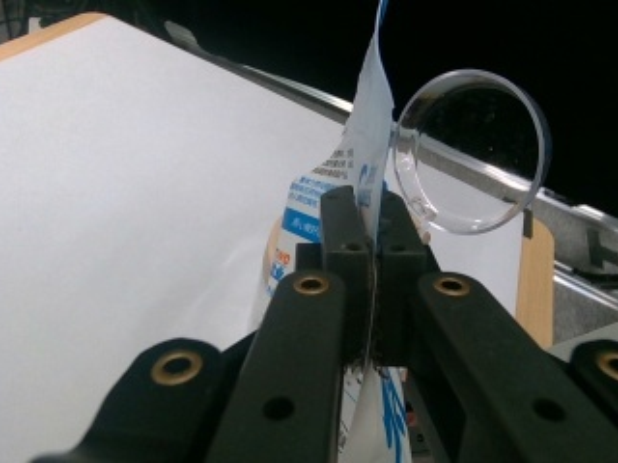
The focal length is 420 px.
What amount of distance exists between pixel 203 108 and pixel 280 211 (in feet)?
0.472

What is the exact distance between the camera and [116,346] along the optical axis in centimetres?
25.5

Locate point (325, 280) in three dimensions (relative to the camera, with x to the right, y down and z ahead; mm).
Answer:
(3, 9, 79)

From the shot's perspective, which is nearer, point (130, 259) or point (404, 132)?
point (404, 132)

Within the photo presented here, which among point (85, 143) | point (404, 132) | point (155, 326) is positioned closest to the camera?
point (404, 132)

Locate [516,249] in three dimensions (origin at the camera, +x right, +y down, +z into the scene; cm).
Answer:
(19.9, 1.8, 39.1)

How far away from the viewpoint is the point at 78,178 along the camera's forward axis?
0.327 meters

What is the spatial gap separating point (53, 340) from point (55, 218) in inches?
3.68

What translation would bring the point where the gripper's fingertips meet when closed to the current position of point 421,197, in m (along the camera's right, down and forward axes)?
(0.053, -0.014, 0.123)

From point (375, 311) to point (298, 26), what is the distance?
4.296 ft

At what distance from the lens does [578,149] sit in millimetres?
1229

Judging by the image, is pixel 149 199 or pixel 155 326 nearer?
pixel 155 326

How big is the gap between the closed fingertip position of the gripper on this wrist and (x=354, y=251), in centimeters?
2.4

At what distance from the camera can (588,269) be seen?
1442mm

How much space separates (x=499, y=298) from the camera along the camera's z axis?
0.348 meters

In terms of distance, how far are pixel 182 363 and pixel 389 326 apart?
44 millimetres

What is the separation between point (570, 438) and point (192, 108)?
417mm

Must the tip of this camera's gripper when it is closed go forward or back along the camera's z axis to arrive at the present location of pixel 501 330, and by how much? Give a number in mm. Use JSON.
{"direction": "back", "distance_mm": 44}

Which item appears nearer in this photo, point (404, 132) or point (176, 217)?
point (404, 132)

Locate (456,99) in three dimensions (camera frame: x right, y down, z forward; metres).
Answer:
(0.074, -0.066, 0.206)

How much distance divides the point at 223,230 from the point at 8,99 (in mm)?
221

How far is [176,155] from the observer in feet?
1.204

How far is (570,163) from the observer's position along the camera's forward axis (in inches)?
50.62

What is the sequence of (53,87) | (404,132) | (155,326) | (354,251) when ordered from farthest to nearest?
(53,87) → (155,326) → (404,132) → (354,251)

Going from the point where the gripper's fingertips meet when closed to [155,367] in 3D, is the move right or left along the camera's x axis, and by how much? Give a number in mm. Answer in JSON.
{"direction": "left", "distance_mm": 32}

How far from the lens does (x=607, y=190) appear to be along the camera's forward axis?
1.334 m

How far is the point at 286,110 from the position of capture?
0.444 m
